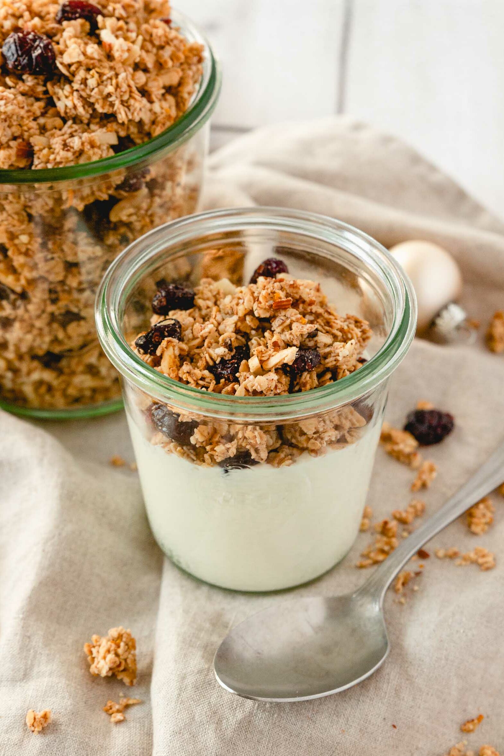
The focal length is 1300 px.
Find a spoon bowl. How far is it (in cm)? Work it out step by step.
Pixel: (303, 649)
Endpoints: (215, 671), (384, 627)
Apparent size = sqrt((384 - 215)^2 + (671 - 627)^2) = 175 px
Real size: about 4.8 cm
Depth = focal length * real size / apparent size = 1300 * 4.8 / 175 = 35.7 cm
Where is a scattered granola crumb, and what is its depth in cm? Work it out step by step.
Pixel: (113, 655)
Endpoints: (93, 635), (135, 677)
Apparent size = sqrt((135 - 93)^2 + (677 - 635)^2) = 59 px
Real size: about 1.7 cm
Depth = focal length * real size / apparent size = 1300 * 1.7 / 59 = 37.5 cm
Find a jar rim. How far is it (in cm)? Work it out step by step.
Pixel: (254, 404)
Endpoints: (95, 311), (415, 316)
Apparent size = sqrt((415 - 95)^2 + (316 - 311)^2) = 320 px
Real size: about 8.6 cm
Depth = focal length * real size / apparent size = 1300 * 8.6 / 320 = 34.9 cm
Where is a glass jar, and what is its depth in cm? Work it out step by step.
Pixel: (284, 428)
Endpoints: (251, 588), (263, 210)
Apparent size = sqrt((263 - 251)^2 + (588 - 210)^2) = 378 px
Real size: about 10.4 cm
Depth = focal length * real size / apparent size = 1300 * 10.4 / 378 = 35.8 cm
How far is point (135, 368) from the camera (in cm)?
33.6
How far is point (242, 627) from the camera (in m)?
0.36
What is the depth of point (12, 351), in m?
0.41
